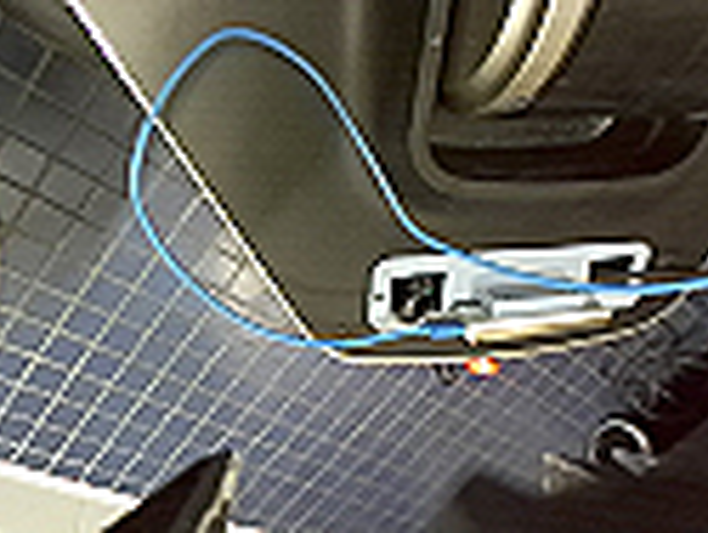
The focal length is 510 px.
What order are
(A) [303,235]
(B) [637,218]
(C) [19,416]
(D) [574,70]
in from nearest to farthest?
(D) [574,70] → (A) [303,235] → (B) [637,218] → (C) [19,416]

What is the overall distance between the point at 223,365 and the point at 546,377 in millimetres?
621

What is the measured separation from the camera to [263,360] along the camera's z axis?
77.2cm

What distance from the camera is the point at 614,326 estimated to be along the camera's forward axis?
16.79 inches

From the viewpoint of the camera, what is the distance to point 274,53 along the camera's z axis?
27.7 centimetres

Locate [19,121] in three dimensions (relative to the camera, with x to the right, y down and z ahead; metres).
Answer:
(-0.367, -0.160, 0.529)

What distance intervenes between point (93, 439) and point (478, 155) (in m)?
0.698

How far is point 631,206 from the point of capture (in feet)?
1.305

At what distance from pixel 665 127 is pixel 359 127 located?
0.233 metres

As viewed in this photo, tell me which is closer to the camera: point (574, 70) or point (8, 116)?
point (574, 70)

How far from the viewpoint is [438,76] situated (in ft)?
0.960

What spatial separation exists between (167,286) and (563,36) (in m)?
0.568

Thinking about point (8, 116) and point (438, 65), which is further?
point (8, 116)

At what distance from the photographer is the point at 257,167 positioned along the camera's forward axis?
29.7 cm

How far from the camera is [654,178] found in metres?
0.363

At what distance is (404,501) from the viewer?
1041mm

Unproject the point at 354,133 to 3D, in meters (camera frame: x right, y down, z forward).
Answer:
(-0.001, -0.079, 0.304)
